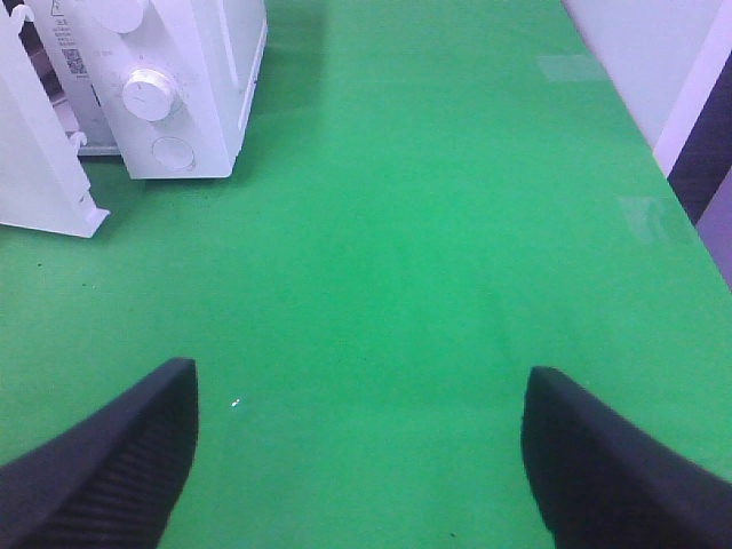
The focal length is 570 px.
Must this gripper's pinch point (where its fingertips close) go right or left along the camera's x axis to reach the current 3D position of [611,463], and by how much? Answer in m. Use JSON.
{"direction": "right", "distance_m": 0.037}

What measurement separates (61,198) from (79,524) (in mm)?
441

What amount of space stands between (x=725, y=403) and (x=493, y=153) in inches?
11.50

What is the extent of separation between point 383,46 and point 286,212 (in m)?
0.308

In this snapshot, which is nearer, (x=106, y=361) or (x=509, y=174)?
(x=106, y=361)

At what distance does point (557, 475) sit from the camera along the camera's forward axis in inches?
4.16

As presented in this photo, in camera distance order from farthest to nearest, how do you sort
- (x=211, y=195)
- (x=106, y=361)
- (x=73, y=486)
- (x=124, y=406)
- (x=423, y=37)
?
(x=423, y=37), (x=211, y=195), (x=106, y=361), (x=124, y=406), (x=73, y=486)

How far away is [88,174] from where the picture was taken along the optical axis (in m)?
0.546

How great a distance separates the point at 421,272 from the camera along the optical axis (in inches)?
18.29

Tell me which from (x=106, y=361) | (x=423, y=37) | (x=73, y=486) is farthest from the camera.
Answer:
(x=423, y=37)

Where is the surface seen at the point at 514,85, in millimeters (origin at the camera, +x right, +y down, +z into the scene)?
(167, -190, 650)

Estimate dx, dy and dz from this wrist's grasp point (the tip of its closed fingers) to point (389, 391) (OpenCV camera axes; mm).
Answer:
(15, 64, 274)

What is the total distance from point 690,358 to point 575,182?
0.194 m

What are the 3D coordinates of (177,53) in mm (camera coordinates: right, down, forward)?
(-140, -148, 427)

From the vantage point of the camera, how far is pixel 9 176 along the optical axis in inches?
17.40

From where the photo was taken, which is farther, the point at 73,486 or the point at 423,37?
the point at 423,37

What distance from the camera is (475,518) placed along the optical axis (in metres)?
0.341

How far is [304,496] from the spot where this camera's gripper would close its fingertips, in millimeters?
260

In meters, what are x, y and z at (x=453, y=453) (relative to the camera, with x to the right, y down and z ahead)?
(0.055, 0.128, 0.366)

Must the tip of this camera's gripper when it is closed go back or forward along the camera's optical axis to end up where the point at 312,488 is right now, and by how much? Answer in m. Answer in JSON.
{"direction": "forward", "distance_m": 0.233}

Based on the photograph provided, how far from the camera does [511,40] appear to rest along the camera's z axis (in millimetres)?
717

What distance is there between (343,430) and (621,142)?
1.342 ft

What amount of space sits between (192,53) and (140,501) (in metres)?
0.398

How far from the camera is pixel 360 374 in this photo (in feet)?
1.324

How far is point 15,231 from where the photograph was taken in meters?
0.497

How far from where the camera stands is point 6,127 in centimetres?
40.5

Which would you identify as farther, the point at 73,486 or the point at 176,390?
the point at 176,390
